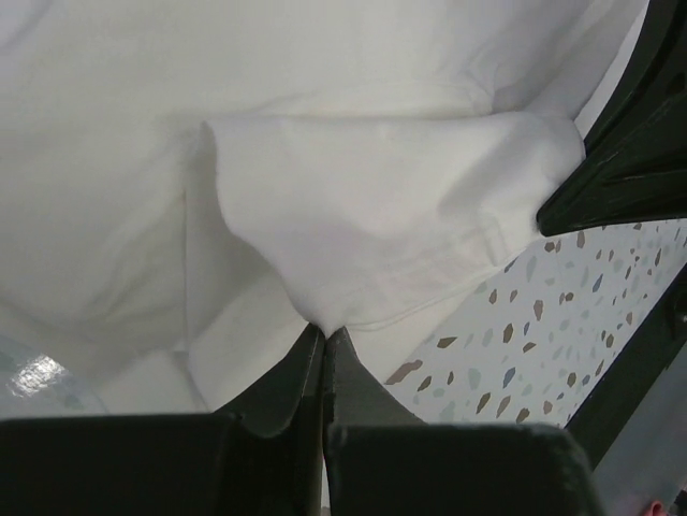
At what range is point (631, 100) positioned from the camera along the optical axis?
18.0cm

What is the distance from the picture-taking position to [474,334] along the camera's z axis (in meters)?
0.296

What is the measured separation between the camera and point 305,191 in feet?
0.580

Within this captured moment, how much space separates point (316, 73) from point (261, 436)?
0.173 meters

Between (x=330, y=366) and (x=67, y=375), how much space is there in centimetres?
11.7

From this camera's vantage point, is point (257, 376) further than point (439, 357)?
No

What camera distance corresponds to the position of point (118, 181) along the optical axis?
0.494 ft

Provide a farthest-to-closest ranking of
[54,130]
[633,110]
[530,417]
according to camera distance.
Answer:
1. [530,417]
2. [633,110]
3. [54,130]

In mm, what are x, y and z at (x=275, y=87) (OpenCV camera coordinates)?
(-31, -73, 174)

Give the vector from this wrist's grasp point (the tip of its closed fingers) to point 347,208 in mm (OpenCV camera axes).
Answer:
(7, -48, 34)

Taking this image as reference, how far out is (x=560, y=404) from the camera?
1.326ft

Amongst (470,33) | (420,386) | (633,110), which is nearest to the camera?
(633,110)

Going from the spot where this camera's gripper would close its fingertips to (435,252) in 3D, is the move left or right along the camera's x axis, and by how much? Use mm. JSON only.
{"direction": "right", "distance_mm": 47}

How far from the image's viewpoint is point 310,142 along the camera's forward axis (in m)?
0.180

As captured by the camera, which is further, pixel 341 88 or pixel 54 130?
pixel 341 88

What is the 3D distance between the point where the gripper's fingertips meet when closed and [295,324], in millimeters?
61

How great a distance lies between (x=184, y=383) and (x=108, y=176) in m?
0.091

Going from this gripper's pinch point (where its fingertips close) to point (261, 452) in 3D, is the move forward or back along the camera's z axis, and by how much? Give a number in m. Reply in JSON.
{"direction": "back", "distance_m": 0.105}

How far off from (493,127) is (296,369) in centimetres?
16.5

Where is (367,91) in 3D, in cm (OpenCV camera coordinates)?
(0.8, -8.1, 19.9)

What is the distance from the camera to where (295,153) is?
0.177 meters

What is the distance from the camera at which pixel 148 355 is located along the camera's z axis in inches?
6.74

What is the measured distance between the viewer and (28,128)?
13.3 centimetres

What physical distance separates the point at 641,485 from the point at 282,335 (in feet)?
2.188

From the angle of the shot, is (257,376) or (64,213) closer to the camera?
(64,213)

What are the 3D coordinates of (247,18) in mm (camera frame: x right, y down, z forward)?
(-40, -94, 161)

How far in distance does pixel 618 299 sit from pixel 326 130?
1.252 ft
